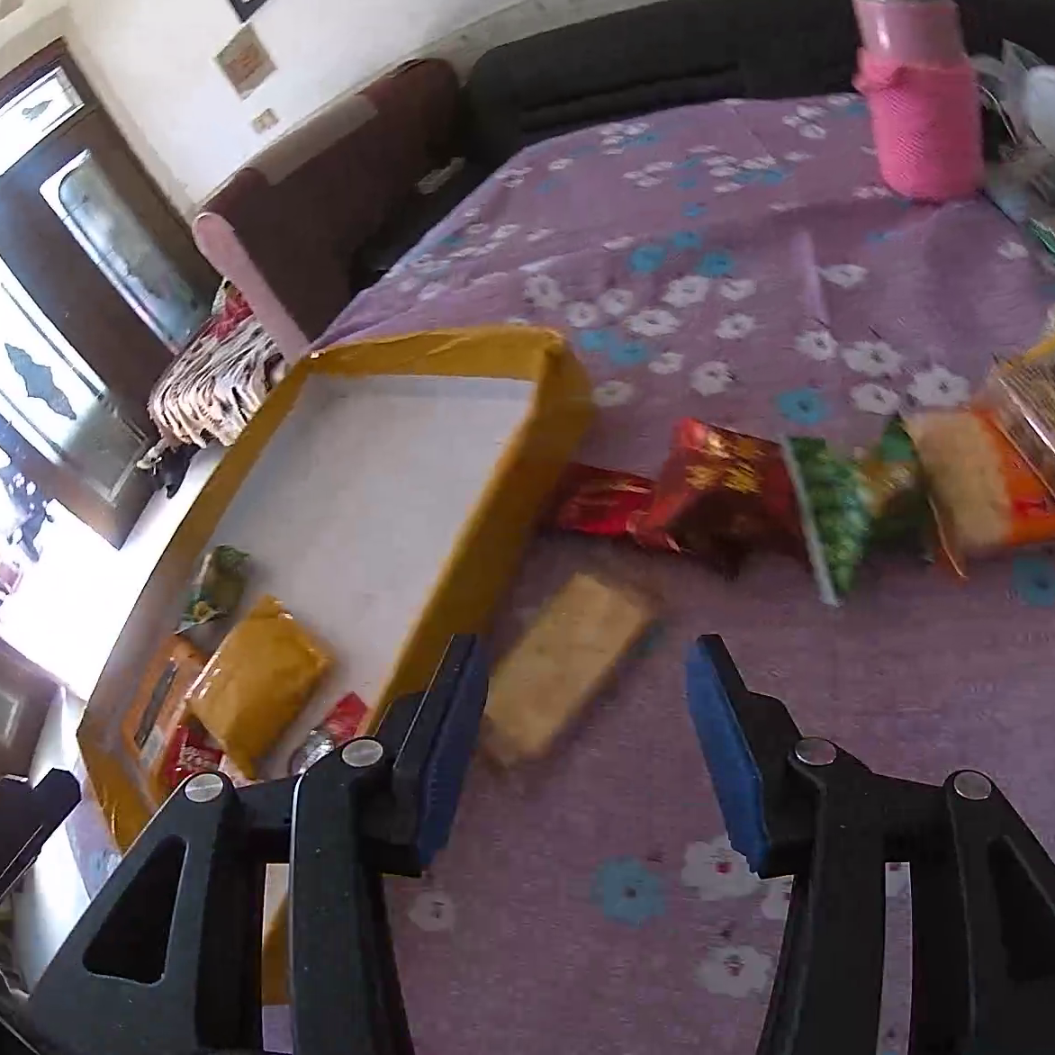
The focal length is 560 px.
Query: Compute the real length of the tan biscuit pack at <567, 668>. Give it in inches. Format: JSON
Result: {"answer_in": 3.0}
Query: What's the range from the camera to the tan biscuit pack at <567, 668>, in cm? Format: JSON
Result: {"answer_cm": 18.6}
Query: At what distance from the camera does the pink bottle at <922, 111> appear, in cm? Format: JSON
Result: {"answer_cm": 22.8}
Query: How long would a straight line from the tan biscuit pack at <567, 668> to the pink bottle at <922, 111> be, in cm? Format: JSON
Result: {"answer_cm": 37.0}
